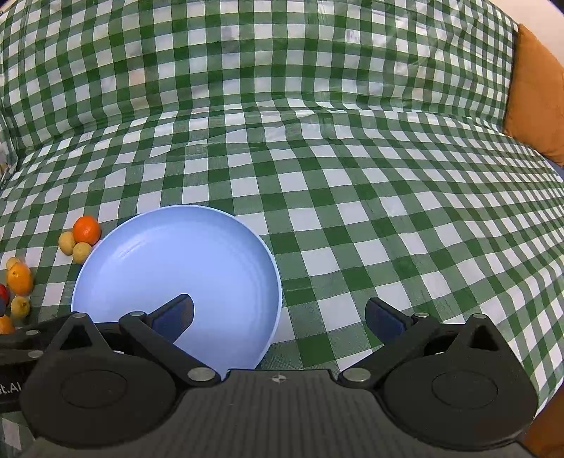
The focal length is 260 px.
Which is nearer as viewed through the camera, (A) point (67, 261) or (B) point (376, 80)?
(A) point (67, 261)

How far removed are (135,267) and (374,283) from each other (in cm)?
24.3

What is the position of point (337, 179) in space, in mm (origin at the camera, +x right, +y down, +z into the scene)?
(76, -75, 340)

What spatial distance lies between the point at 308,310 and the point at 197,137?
0.321m

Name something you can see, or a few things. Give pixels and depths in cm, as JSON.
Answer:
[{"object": "blue plate", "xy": [176, 268], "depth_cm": 24.3}]

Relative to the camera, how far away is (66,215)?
279mm

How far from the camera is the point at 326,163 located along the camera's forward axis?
0.357 metres

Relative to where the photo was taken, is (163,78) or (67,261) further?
(163,78)

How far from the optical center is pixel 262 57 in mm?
415

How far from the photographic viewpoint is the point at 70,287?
22.0 centimetres

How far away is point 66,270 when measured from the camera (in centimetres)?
23.3

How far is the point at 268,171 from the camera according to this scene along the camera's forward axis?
1.113 ft

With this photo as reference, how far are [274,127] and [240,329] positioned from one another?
319mm

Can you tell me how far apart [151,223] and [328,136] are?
0.303m

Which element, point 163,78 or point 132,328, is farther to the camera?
point 163,78

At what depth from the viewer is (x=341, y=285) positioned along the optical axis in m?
0.248

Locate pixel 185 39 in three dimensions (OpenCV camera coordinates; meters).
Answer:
(-0.175, -0.360, 0.359)

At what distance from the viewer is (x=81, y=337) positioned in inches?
2.69
